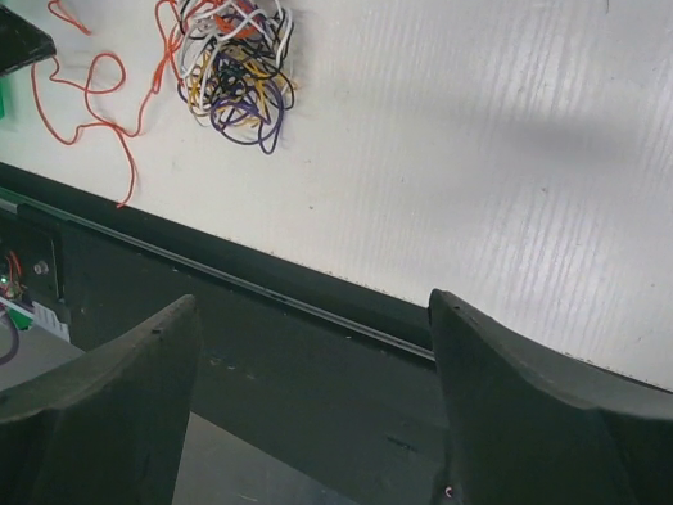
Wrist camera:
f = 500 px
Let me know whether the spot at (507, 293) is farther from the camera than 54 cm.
no

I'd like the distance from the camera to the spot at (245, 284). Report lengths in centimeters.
36.2 cm

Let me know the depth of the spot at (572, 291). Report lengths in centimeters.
25.6 cm

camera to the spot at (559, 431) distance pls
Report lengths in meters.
0.072 m

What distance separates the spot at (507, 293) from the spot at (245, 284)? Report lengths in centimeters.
18.1 cm

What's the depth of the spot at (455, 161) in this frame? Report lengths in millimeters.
262 mm

